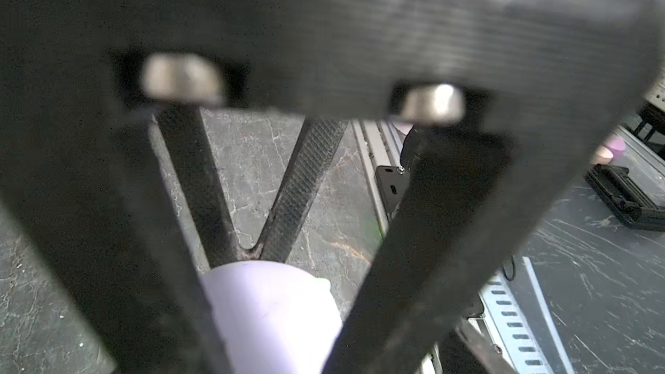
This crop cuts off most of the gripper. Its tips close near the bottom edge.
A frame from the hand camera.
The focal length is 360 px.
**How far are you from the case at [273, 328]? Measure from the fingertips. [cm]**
2.0

